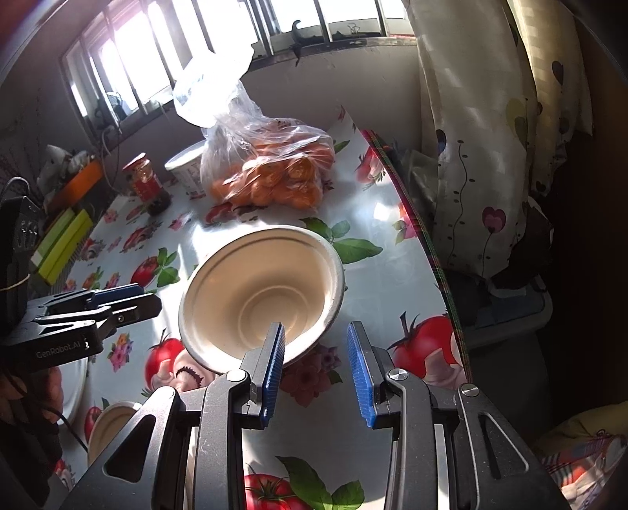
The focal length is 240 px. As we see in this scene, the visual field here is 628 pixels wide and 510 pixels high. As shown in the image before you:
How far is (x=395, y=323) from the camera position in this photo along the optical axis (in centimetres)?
17.8

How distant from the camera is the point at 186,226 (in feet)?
1.21

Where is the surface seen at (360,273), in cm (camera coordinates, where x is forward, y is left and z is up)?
(21.9, -4.3, -0.6)

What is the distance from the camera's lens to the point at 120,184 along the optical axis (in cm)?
63.5

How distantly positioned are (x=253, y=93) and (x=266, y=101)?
4.2 centimetres

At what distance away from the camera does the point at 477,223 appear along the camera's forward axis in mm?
319

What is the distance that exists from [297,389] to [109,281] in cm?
41.3

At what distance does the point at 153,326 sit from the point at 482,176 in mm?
494

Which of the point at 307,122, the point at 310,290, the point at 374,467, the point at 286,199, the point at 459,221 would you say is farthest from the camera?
the point at 307,122

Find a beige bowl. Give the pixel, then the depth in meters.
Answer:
(261, 296), 0.220 meters

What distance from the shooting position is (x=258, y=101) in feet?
1.61

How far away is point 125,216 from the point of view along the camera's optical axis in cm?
53.8

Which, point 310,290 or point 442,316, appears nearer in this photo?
point 442,316

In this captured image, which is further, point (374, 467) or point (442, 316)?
point (442, 316)

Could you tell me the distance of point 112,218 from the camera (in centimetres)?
52.0

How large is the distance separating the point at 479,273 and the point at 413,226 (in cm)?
24.5

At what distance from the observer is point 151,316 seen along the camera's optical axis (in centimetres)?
15.5

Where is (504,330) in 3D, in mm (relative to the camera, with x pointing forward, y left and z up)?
(430, -457, -152)
